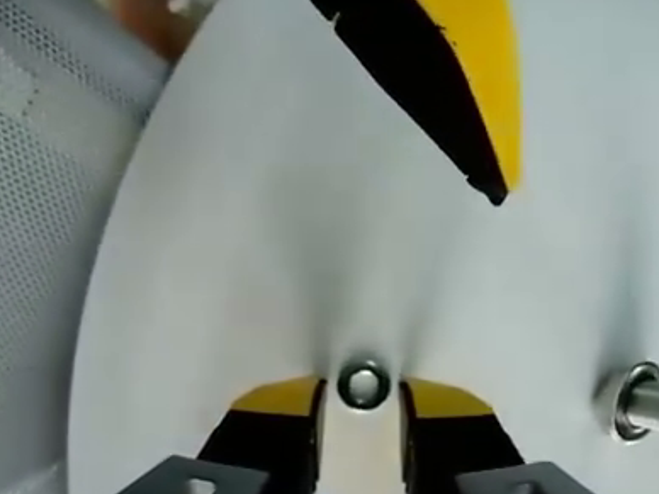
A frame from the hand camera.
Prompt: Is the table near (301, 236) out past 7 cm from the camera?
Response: yes

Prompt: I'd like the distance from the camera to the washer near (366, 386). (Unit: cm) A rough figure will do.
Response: 13 cm

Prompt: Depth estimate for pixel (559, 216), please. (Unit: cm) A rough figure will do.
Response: 14 cm

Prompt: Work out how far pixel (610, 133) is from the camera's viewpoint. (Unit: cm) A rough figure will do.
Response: 14 cm

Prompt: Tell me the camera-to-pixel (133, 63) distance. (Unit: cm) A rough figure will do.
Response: 15 cm

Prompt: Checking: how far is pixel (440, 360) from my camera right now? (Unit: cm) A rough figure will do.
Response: 13 cm

